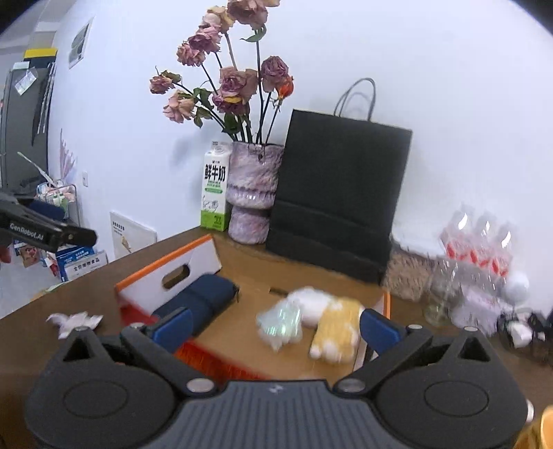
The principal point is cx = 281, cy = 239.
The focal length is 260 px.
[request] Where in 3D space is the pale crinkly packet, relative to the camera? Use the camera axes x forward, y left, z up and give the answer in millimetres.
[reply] (306, -4, -93)
